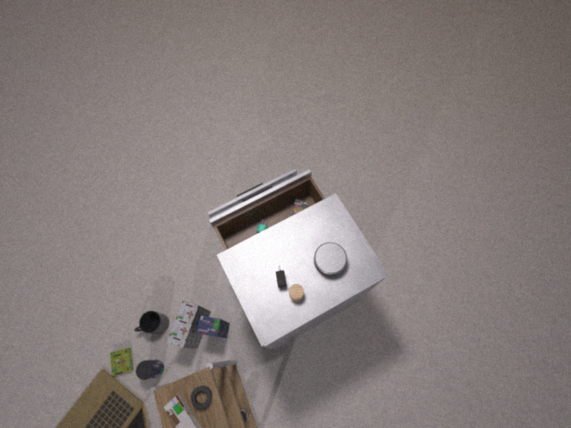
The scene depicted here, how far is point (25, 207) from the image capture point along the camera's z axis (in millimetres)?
1706

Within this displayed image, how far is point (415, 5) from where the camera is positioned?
208.4 cm

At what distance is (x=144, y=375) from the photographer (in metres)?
1.330

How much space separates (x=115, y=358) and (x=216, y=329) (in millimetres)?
470

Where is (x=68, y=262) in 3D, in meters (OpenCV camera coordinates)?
(-0.943, 0.212, 1.609)

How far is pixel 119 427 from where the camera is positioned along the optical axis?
1370mm

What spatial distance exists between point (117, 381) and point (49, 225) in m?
0.763

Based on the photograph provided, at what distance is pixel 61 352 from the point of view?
4.855 feet

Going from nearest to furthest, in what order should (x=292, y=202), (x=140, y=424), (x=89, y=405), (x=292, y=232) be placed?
(x=292, y=232), (x=292, y=202), (x=140, y=424), (x=89, y=405)

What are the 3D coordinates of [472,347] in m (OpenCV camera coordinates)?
(0.729, 0.523, 1.449)

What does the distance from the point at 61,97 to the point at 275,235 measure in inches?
62.90

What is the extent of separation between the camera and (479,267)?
1559 mm

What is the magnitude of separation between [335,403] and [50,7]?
101.22 inches

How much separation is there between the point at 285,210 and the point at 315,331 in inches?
22.79

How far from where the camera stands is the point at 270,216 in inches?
46.43

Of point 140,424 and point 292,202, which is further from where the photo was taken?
point 140,424

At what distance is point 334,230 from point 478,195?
100.0 centimetres

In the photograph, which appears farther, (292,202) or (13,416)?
(13,416)

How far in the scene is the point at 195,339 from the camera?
1411 millimetres

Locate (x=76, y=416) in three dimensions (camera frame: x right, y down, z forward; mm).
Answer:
(-781, 757, 1388)

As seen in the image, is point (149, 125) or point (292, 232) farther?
point (149, 125)

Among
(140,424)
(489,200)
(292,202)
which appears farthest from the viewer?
(489,200)

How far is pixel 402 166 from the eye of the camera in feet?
5.684
